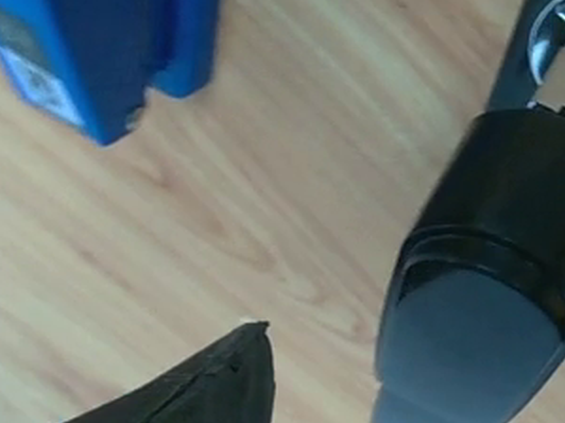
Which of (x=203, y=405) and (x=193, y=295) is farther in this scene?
(x=193, y=295)

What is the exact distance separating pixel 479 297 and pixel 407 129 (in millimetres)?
88

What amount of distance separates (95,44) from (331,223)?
82mm

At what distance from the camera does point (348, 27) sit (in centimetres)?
17.7

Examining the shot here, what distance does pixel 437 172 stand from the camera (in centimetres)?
19.0

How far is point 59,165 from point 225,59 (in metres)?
0.092

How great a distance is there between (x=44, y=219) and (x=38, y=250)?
2.3cm

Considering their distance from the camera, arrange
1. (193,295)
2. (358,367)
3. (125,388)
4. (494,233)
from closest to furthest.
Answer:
(494,233) → (358,367) → (193,295) → (125,388)

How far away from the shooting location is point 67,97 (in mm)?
178

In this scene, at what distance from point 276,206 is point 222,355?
107mm

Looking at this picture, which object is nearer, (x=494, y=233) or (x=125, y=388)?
(x=494, y=233)

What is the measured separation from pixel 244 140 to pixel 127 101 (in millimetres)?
38

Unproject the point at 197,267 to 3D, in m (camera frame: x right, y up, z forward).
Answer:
(-0.025, -0.018, 0.273)

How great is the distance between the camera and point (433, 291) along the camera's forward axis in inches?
4.26

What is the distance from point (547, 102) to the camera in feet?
0.407

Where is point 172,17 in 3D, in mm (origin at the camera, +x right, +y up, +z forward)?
(-22, 42, 188)

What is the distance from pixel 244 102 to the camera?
210mm

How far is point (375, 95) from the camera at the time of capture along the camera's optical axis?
0.185 m

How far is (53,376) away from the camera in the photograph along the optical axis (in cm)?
40.3

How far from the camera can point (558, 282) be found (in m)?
0.098

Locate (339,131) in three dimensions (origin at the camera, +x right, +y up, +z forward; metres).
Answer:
(0.014, 0.019, 0.198)

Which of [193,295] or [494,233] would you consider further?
[193,295]

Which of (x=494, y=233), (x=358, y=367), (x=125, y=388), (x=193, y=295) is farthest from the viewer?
(x=125, y=388)
